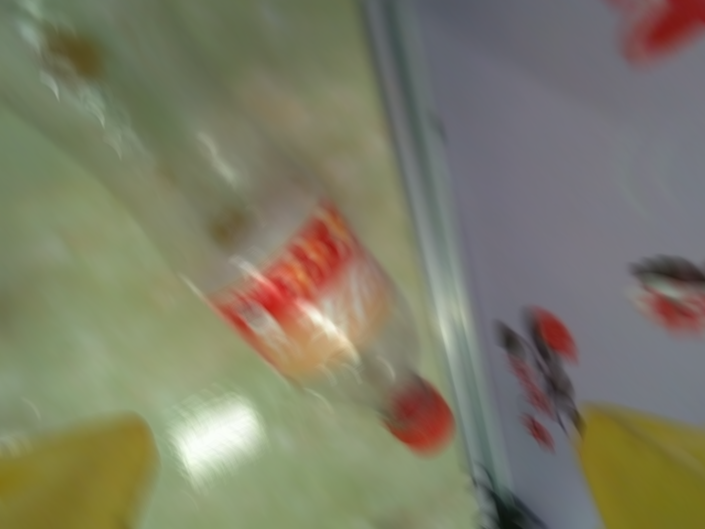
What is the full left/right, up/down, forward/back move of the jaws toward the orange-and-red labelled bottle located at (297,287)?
left: 21mm, then up: 5mm, then forward: 59mm

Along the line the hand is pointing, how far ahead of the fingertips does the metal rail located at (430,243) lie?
about 181mm

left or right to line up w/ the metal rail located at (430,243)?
right

